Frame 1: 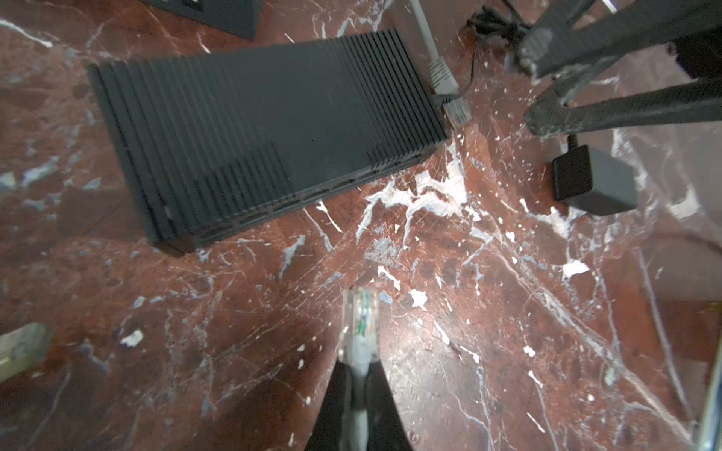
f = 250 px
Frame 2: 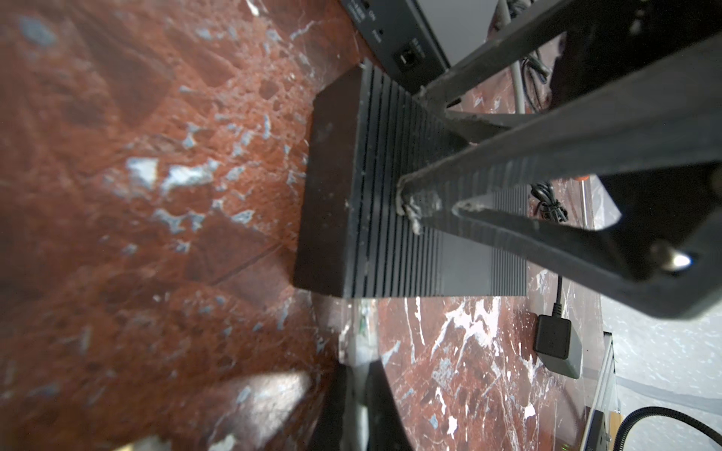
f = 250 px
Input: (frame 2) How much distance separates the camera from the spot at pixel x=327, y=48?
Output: 10.0 centimeters, roughly.
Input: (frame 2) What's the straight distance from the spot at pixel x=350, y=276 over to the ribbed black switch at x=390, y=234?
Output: Roughly 1.9 centimeters.
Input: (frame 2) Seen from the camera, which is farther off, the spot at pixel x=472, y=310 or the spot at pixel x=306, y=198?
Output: That's the spot at pixel x=472, y=310.
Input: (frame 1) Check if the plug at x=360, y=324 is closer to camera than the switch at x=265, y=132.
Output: yes
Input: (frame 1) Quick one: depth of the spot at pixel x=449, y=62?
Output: Roughly 19.0 centimeters from the viewpoint.
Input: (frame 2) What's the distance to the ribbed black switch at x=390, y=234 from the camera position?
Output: I'd say 7.9 centimeters.
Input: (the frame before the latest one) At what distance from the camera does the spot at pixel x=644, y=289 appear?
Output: It's 20.6 centimeters away.
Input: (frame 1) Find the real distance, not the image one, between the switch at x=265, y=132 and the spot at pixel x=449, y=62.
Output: ~15.7 centimeters
